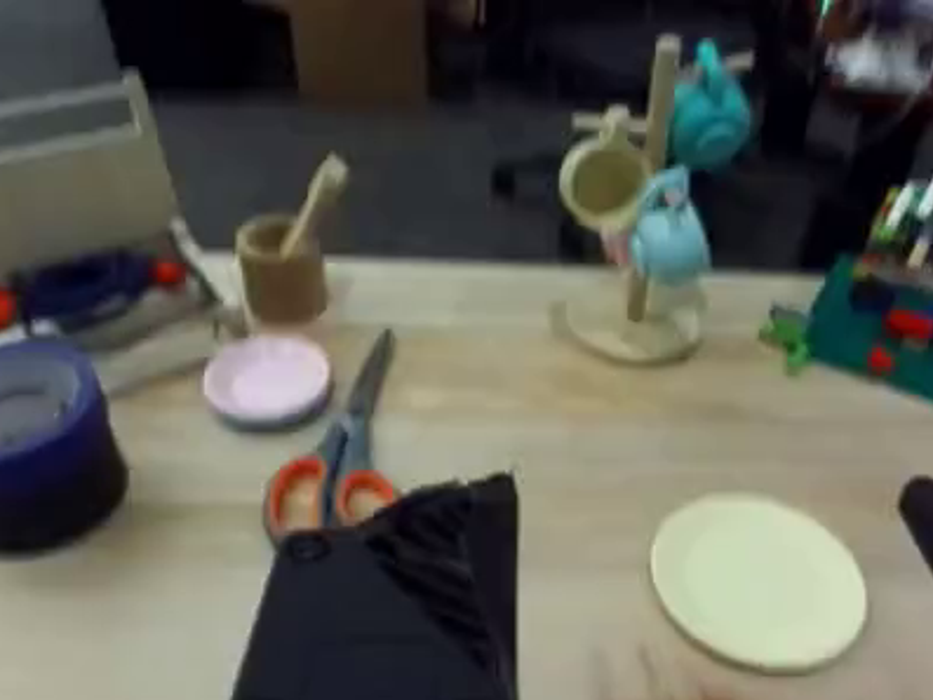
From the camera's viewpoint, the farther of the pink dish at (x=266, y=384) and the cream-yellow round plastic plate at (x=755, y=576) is the pink dish.
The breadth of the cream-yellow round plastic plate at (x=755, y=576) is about 11.4 centimeters.
